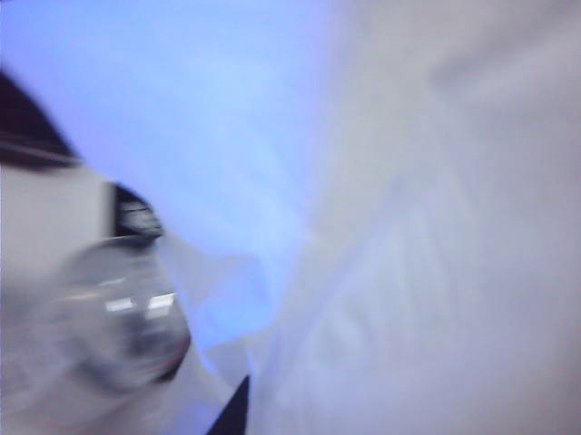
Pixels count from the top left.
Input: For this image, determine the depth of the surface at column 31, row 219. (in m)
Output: 0.314 m
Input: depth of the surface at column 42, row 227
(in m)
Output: 0.317 m
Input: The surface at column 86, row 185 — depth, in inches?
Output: 15.3 in
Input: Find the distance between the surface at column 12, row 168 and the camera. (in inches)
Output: 12.9 in
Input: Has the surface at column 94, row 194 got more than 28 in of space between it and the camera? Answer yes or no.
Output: No
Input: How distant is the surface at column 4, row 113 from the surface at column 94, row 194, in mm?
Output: 103 mm
